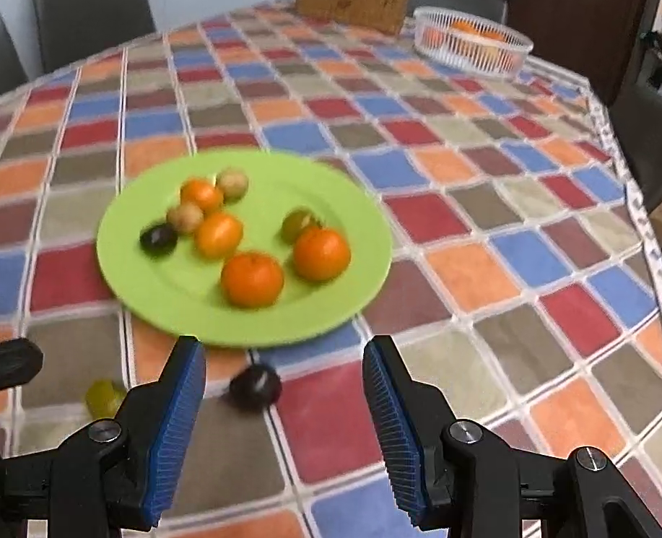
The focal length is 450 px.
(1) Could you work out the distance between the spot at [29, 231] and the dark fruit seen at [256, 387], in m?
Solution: Roughly 0.242 m.
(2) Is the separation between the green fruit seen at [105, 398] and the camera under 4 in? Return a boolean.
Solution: false
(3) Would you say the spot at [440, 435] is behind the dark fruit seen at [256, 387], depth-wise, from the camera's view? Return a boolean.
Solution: false
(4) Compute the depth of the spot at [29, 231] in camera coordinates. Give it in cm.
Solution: Maybe 30.9 cm.
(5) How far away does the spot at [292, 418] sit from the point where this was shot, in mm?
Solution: It's roughly 242 mm from the lens.
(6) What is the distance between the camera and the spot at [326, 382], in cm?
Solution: About 26.3 cm.
